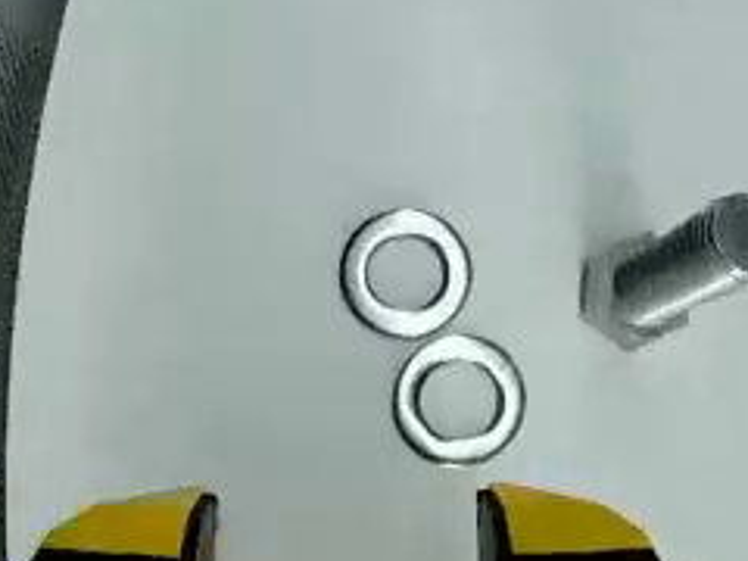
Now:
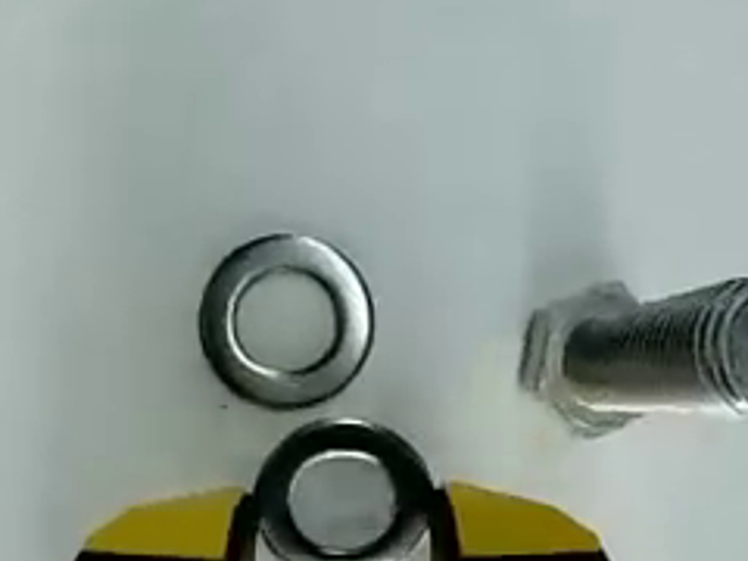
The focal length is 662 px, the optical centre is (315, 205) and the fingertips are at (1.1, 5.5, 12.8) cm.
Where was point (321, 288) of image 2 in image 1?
[429, 247]
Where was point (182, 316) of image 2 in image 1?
[324, 276]
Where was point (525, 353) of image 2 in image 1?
[584, 289]
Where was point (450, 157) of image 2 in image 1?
[516, 143]
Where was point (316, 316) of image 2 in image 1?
[427, 267]
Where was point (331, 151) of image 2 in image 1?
[426, 144]
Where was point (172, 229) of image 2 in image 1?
[309, 210]
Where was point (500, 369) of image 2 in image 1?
[567, 300]
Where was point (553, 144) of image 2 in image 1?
[593, 129]
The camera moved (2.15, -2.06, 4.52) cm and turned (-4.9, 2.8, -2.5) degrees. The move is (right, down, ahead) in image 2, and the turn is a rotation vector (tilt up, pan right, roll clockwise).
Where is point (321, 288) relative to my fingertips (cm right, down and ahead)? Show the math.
In image 1: (429, 247)
Lens distortion: small
Without the rotation = (429, 247) rotated by (4.9, -2.8, 2.5) degrees = (395, 194)
Shift in y = 194 - 288 = -94 px
Pixels from centre = 194 - 205 = -11 px
Depth = (focal length * move down - pixels from centre * move ahead) / shift = (662 * (-2.06) - (-11) * 4.52) / (-94) = (-1363.72 - (-49.72)) / (-94) = -1314 / (-94) = 14.0 cm
Right of the camera = (x - centre x) * depth / focal length = (321 - 315) * 14.0 / 662 = 0.1 cm
Down from the camera = (y - centre y) * depth / focal length = (288 - 205) * 14.0 / 662 = 1.8 cm
From the fingertips = (right, down, depth) - fingertips = (0.1, 1.8, 14.0) - (1.1, 5.5, 12.8) = (-1.0, -3.7, 1.2) cm
Between the fingers? no
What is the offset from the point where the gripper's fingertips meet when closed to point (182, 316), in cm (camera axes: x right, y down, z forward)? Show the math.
In image 1: (324, 276)
Lens distortion: small
Without the rotation = (324, 276) rotated by (4.9, -2.8, 2.5) degrees = (290, 219)
Shift in x = 290 - 182 = 108 px
Pixels from centre = 290 - 315 = -25 px
Depth = (focal length * move right - pixels from centre * move ahead) / shift = (662 * 2.15 - (-25) * 4.52) / 108 = (1423.3 - (-113)) / 108 = 1536.3 / 108 = 14.2 cm
Right of the camera = (x - centre x) * depth / focal length = (182 - 315) * 14.2 / 662 = -2.9 cm
Down from the camera = (y - centre y) * depth / focal length = (316 - 205) * 14.2 / 662 = 2.4 cm
From the fingertips = (right, down, depth) - fingertips = (-2.9, 2.4, 14.2) - (1.1, 5.5, 12.8) = (-4.0, -3.1, 1.4) cm
Between the fingers? no
